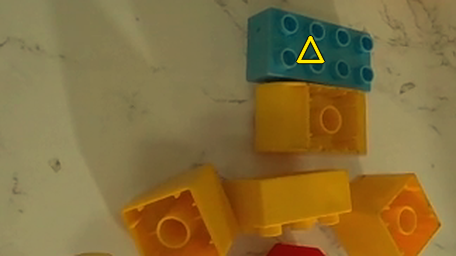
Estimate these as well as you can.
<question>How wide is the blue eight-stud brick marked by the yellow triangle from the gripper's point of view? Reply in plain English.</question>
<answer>The estimated width of the blue eight-stud brick marked by the yellow triangle is 30 mm.</answer>
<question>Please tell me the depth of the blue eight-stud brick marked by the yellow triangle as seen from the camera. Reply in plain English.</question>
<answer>The blue eight-stud brick marked by the yellow triangle sits 261 mm from the camera.</answer>
